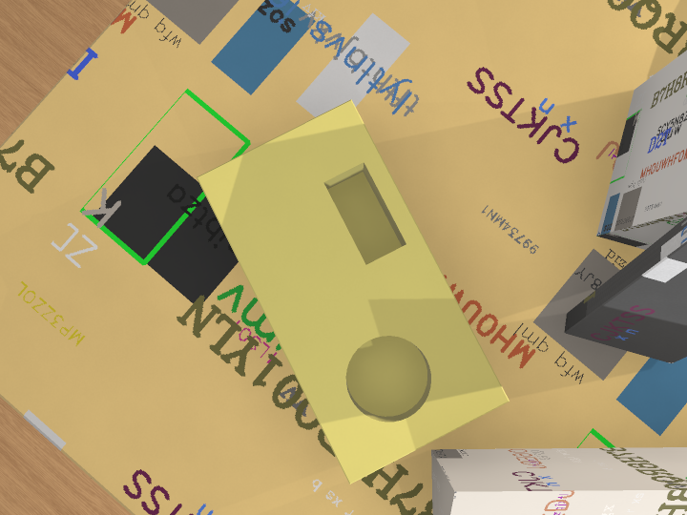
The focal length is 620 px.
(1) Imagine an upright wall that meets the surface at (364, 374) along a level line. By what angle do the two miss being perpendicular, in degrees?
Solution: 0
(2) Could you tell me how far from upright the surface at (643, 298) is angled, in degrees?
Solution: 21
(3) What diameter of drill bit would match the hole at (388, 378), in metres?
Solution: 0.034
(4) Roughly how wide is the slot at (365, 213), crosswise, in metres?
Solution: 0.018
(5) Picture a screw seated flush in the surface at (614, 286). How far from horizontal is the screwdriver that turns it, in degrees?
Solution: 0
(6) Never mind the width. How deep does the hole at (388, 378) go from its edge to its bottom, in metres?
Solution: 0.012
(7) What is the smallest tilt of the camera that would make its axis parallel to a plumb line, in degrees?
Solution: 4
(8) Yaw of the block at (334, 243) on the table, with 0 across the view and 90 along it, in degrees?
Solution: 63
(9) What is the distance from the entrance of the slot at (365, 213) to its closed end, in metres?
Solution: 0.018
